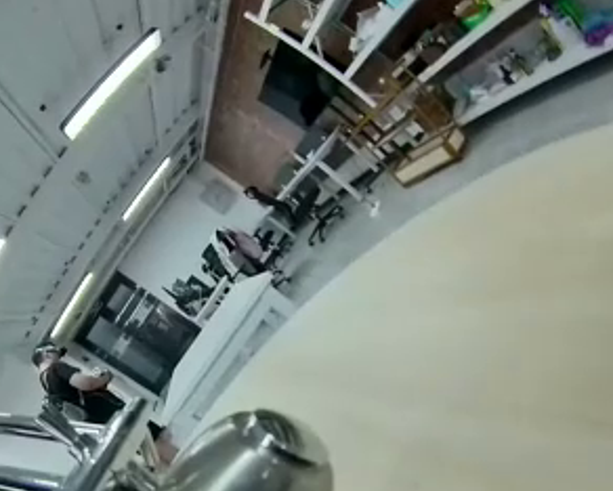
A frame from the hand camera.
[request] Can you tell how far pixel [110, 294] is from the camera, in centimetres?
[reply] Approximately 432.2 cm
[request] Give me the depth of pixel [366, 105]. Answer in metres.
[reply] Approximately 3.584 m
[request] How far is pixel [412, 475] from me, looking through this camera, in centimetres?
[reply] Approximately 16.1 cm
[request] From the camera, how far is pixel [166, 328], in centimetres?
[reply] Approximately 444.6 cm
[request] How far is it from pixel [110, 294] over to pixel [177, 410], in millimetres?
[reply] Approximately 4361 mm
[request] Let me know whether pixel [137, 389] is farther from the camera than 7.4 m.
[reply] Nope
